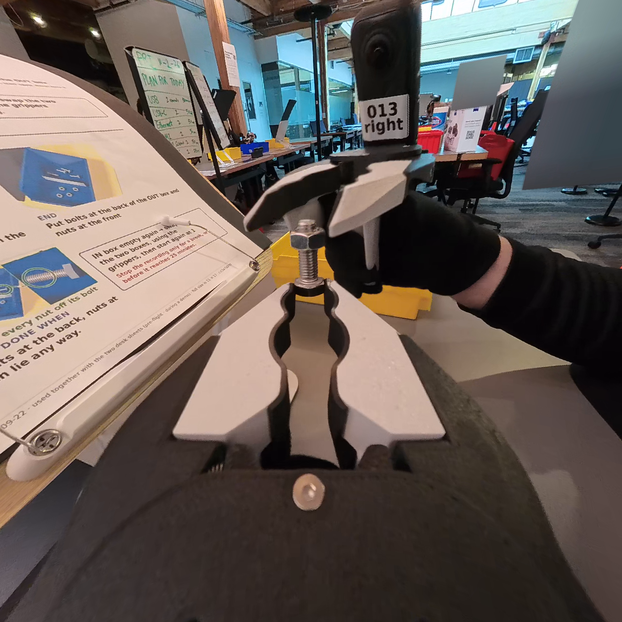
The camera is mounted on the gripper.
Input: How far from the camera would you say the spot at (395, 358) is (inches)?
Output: ~3.3 inches.
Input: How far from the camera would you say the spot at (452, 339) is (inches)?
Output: ~15.9 inches.
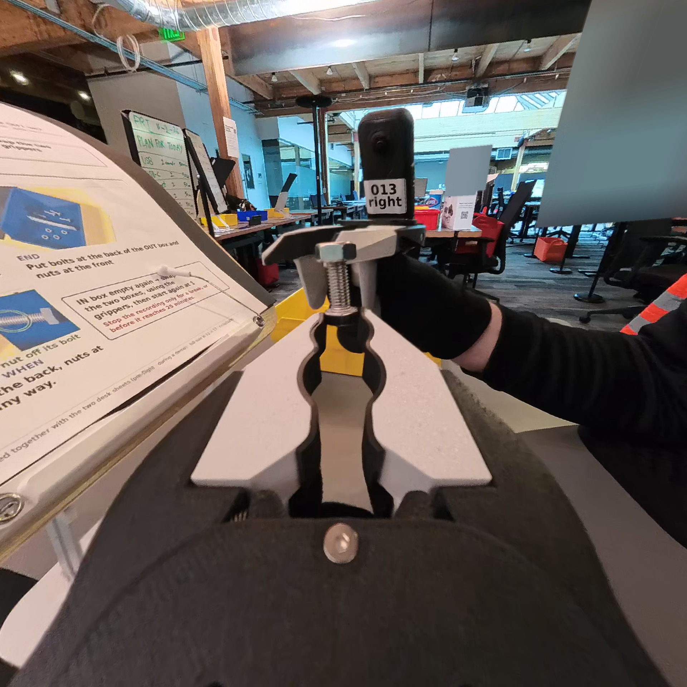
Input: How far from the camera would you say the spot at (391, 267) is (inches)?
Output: ~9.5 inches.
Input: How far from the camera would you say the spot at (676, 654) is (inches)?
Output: ~7.7 inches.
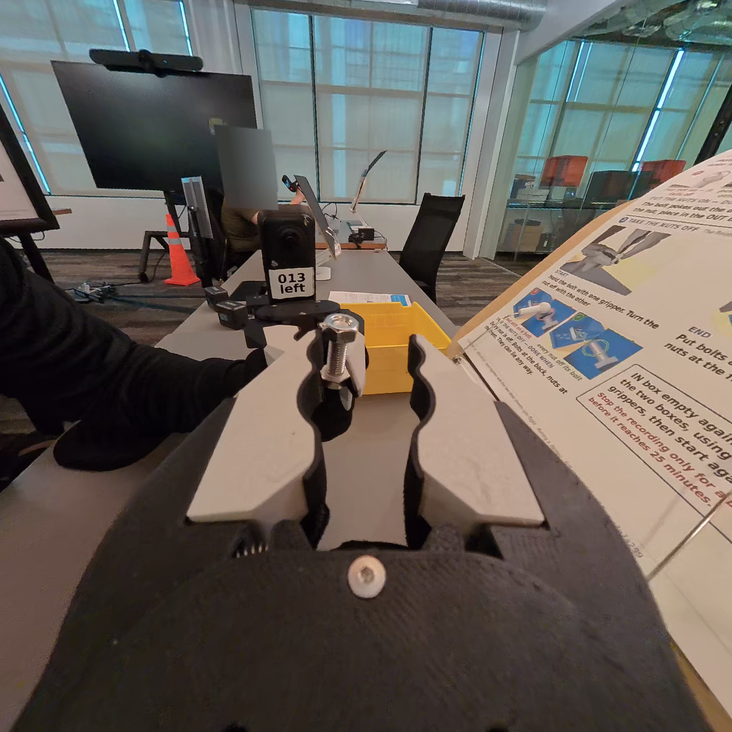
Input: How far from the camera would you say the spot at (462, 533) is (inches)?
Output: ~2.5 inches.
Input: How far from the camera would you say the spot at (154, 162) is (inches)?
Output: ~120.6 inches.
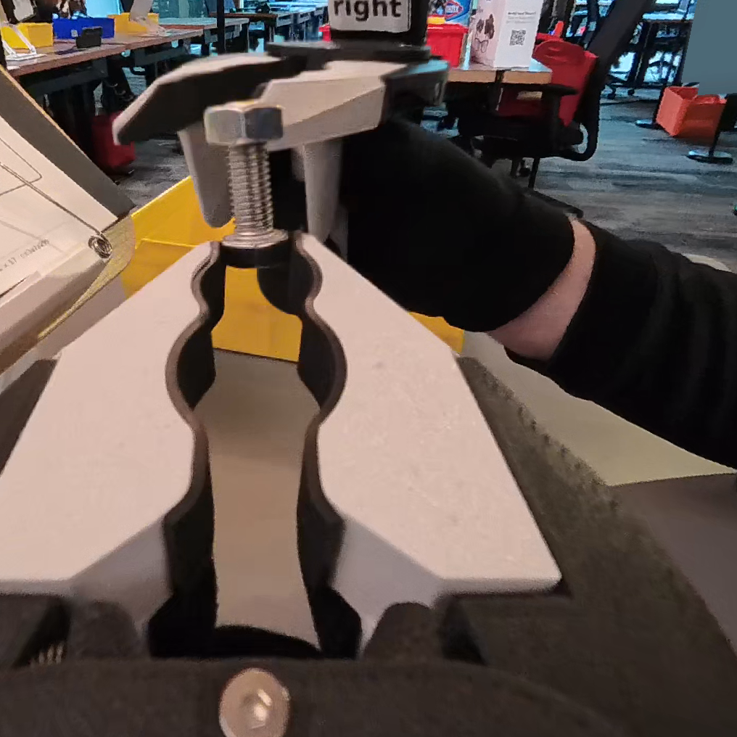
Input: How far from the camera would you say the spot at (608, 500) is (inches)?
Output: ~3.2 inches.
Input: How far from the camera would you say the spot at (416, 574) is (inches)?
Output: ~2.7 inches.
